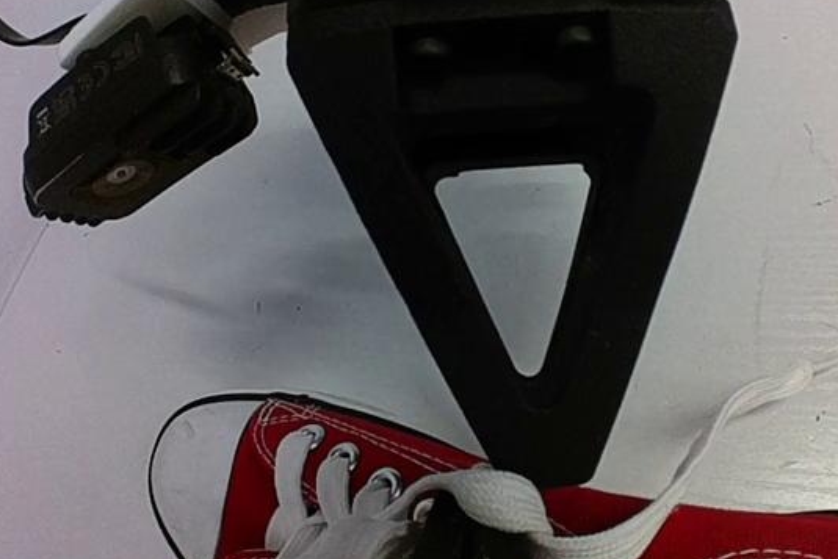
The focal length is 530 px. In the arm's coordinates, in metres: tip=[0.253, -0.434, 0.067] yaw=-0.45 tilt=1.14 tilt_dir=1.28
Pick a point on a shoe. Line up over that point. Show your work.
Shoe: at (290, 498)
Spot straight below the gripper: (548, 518)
Error right in the image ≈ -0.056 m
Error up in the image ≈ -0.001 m
Image right, in the arm's axes = (cos(yaw), sin(yaw)) = (cos(-0.45), sin(-0.45)) = (0.900, -0.435)
Image up, in the arm's axes = (-sin(yaw), cos(yaw)) = (0.435, 0.900)
Move = error right × image right + error up × image up = -0.056 × (0.900, -0.435) + (-0.001) × (0.435, 0.900) = (-0.051, 0.023) m
New position = tip + move = (0.253, -0.434) + (-0.051, 0.023) = (0.202, -0.411) m
Length of the move = √((-0.051)² + 0.023²) = 0.056 m
Already lined up (within 0.02 m)? 0.056 ≥ 0.02, so no
